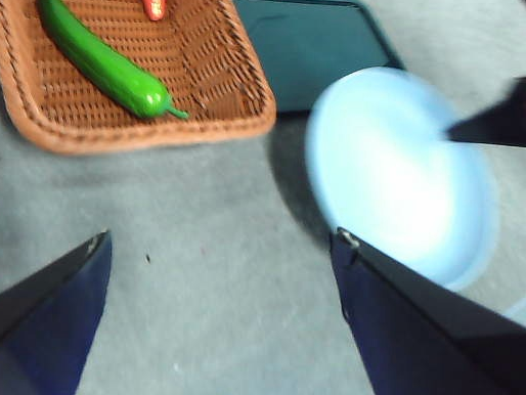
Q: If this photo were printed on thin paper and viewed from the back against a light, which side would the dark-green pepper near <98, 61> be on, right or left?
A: right
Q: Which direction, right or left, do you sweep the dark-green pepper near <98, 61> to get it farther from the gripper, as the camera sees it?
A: left
